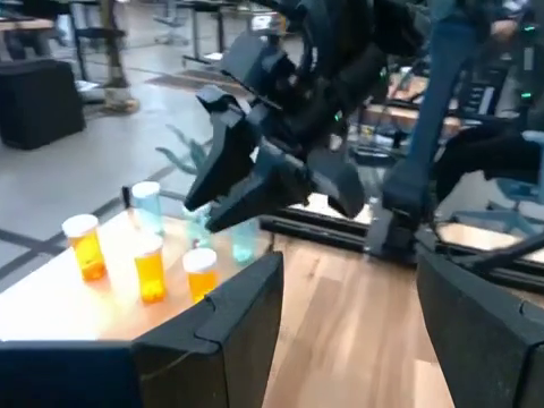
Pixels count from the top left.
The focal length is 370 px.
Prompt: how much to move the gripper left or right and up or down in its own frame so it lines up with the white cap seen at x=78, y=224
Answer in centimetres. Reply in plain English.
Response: Aligning the claw with the white cap seen at x=78, y=224 in the gripper frame takes 23.6 cm to the left and 7.4 cm down.

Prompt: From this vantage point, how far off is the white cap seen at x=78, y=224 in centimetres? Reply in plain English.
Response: About 33.4 cm.

